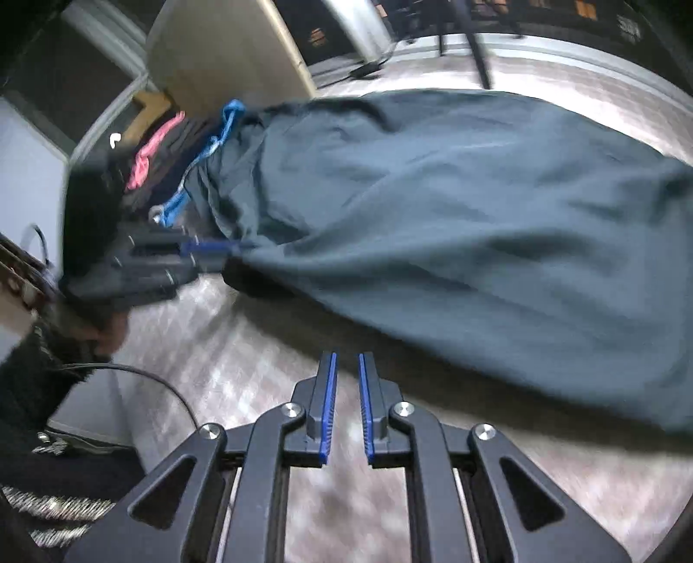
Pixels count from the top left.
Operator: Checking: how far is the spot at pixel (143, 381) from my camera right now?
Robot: 26.6 cm.
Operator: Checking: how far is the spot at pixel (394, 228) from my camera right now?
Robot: 17.0 cm.
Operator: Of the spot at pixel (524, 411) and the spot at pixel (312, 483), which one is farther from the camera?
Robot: The spot at pixel (312, 483).
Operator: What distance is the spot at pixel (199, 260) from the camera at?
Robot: 15.1 cm.
